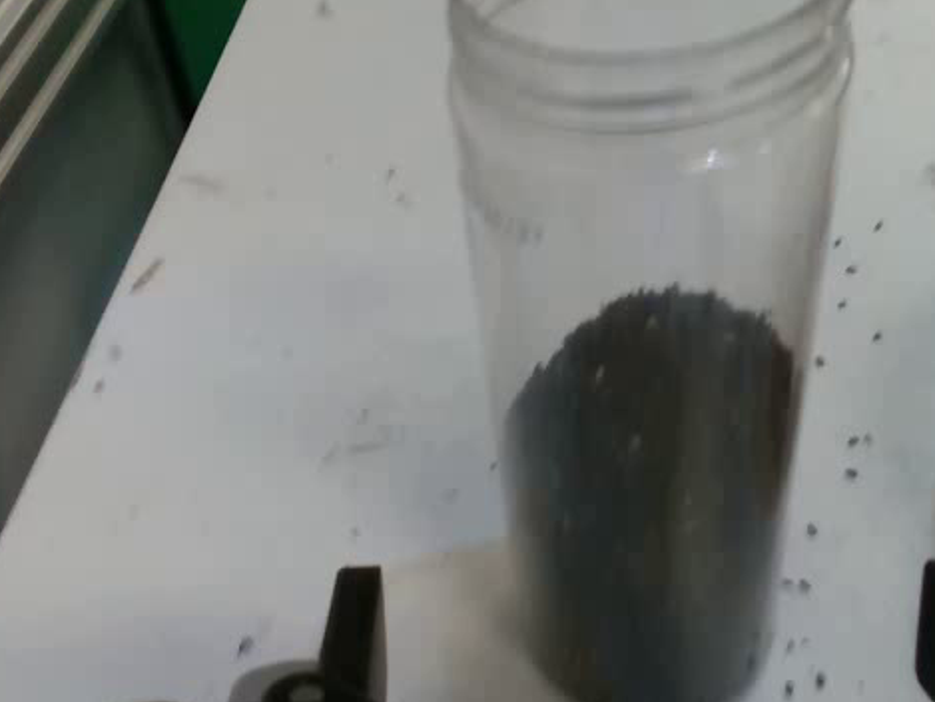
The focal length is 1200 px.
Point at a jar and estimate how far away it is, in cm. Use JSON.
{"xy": [652, 62], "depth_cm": 16.3}
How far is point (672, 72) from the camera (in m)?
0.164
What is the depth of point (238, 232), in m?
0.449
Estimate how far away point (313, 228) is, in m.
0.445
